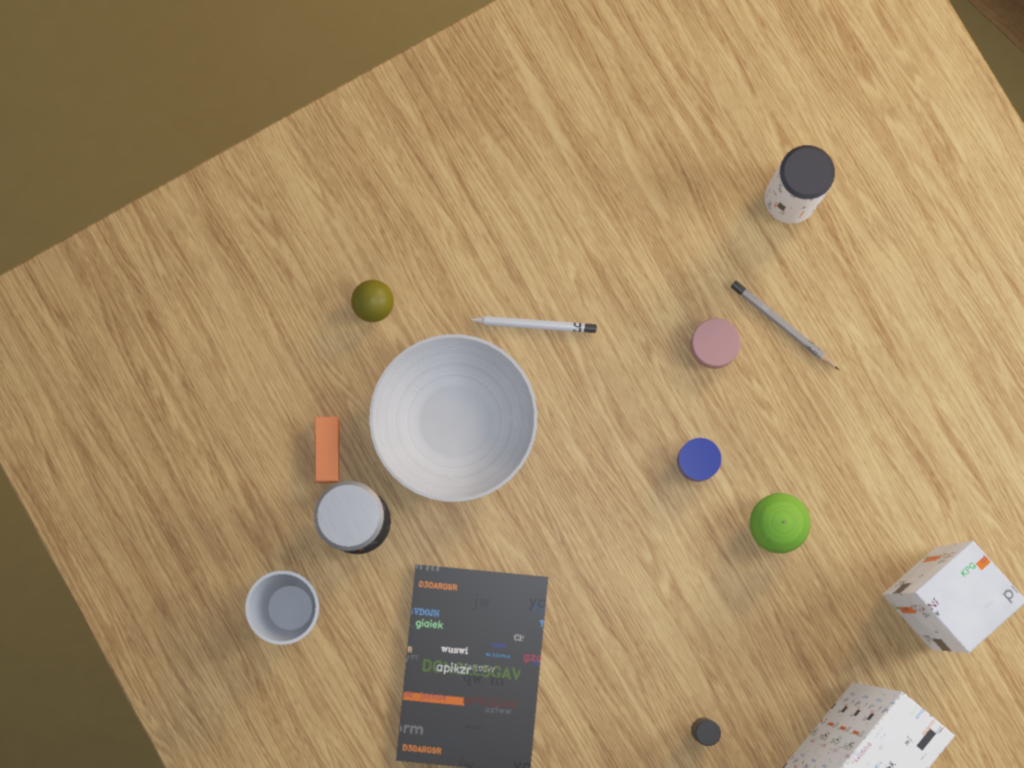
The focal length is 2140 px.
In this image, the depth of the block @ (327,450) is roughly 2.12m.
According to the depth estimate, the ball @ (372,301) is 2.11m from the camera.
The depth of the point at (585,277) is 2.16m.
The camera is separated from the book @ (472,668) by 2.11m.
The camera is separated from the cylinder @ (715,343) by 2.13m.
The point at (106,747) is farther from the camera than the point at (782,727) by 0.88m.
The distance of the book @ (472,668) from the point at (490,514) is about 0.15m.
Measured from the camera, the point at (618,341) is 2.15m away.
